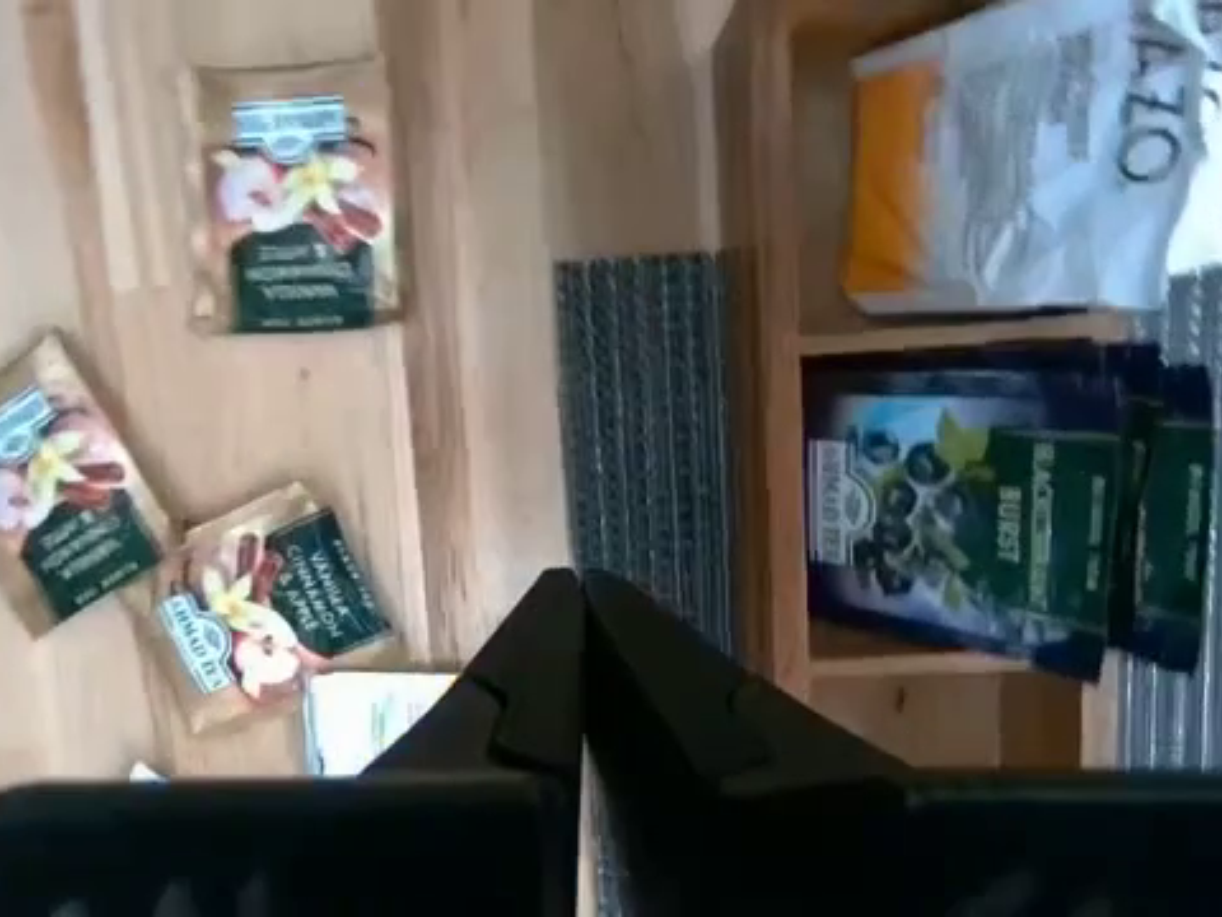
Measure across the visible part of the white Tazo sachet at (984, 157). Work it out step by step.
Real size: about 7.3 cm
Endpoints: (854, 157), (1200, 157)
Size in the image = 1200 - 854 = 346 px
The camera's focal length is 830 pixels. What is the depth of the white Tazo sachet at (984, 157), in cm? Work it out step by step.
Depth = focal length * real size / size in the image = 830 * 7.3 / 346 = 17.5 cm
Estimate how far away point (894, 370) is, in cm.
19.4
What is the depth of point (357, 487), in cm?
24.9
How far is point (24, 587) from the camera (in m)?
0.26
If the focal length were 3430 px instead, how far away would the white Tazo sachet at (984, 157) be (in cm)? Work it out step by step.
Depth = focal length * real size / size in the image = 3430 * 7.3 / 346 = 72.4 cm
